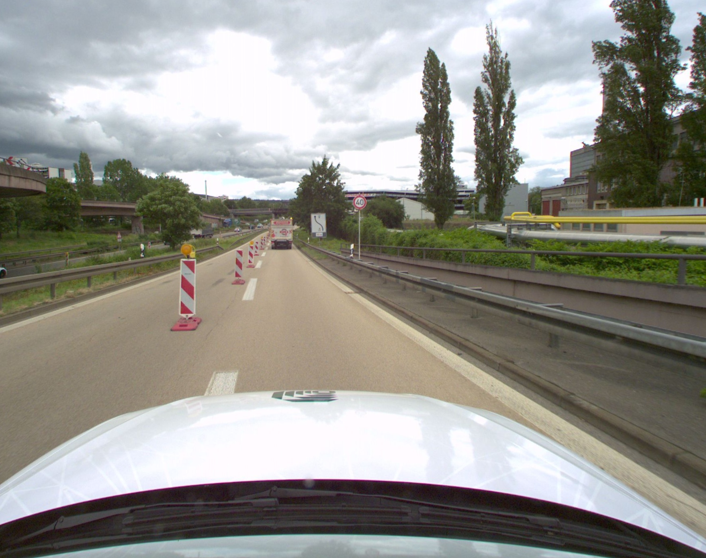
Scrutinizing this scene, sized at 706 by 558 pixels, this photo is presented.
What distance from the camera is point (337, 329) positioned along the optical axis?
7127 mm

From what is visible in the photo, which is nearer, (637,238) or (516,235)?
(637,238)

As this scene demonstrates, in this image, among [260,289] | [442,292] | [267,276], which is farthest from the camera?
[267,276]

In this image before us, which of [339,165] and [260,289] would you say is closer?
[260,289]

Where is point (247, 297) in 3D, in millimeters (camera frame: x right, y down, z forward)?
(-3058, 517, 10865)

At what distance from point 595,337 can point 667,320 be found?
142 centimetres

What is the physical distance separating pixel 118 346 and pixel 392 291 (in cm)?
738

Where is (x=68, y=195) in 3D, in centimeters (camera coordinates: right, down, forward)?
(-5284, -1498, 6459)

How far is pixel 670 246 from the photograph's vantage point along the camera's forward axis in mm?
19154

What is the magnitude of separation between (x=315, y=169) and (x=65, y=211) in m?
48.9

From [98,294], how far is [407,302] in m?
9.01

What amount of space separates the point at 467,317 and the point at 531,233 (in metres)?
20.2

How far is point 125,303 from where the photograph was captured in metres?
9.62

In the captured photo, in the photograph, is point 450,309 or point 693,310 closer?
point 693,310

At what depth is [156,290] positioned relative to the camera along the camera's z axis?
39.6ft

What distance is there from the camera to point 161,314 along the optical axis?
26.7 feet

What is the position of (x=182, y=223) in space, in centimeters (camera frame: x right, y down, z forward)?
(-1742, -549, 3717)

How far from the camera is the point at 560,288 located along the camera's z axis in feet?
22.3

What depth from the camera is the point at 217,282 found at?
14.5 m

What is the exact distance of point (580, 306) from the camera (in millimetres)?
6402

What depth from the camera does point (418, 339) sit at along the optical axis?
6.44 meters

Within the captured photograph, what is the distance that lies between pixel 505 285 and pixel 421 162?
59677 millimetres

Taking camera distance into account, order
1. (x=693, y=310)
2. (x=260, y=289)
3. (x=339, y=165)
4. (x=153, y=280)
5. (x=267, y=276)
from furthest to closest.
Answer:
(x=339, y=165) → (x=267, y=276) → (x=153, y=280) → (x=260, y=289) → (x=693, y=310)
